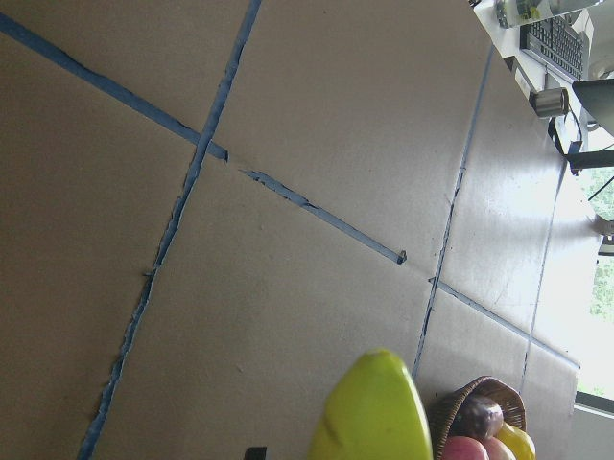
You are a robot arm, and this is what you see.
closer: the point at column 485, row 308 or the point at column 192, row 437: the point at column 192, row 437
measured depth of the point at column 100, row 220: 30.3 cm
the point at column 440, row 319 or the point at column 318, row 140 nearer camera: the point at column 318, row 140
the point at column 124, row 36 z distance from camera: 30.8 cm
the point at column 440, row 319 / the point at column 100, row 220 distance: 48.3 cm
